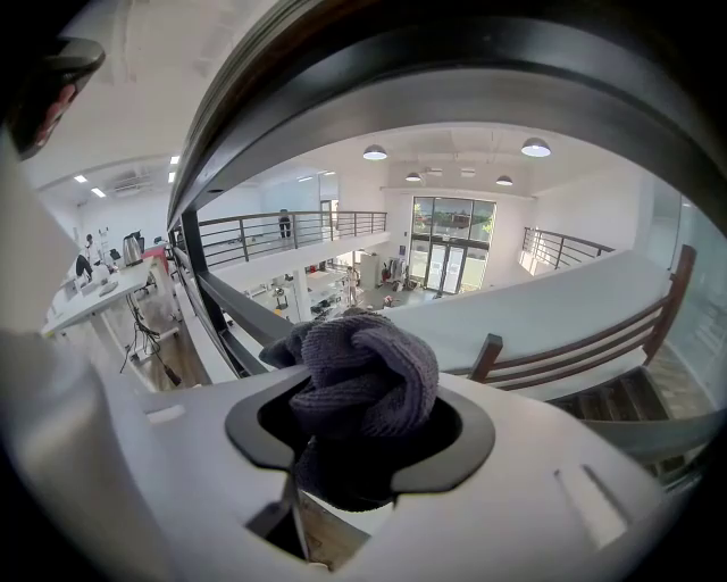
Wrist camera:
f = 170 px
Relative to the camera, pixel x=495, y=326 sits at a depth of 1.21 metres.
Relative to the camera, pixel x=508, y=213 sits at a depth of 4.50 metres.
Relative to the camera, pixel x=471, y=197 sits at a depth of 5.00 metres.
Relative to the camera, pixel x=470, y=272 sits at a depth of 6.08 metres.
